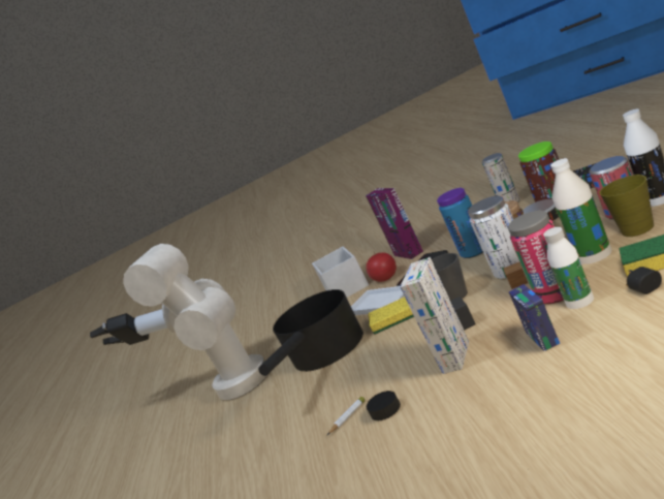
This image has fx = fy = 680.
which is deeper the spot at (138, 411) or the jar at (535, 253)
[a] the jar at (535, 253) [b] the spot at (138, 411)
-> [b]
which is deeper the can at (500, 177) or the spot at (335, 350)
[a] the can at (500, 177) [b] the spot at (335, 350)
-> [a]
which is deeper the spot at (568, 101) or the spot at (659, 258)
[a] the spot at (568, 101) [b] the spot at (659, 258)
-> [a]
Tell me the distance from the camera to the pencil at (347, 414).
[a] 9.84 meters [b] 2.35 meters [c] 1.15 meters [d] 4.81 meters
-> [c]
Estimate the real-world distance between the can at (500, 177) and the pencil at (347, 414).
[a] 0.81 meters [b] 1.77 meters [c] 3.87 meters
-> [a]
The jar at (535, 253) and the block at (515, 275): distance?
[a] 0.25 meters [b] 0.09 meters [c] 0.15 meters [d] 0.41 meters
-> [c]
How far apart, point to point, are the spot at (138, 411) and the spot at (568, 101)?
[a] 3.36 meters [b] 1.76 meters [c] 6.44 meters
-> [b]
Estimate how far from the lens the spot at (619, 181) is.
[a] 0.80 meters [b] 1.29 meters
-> [b]
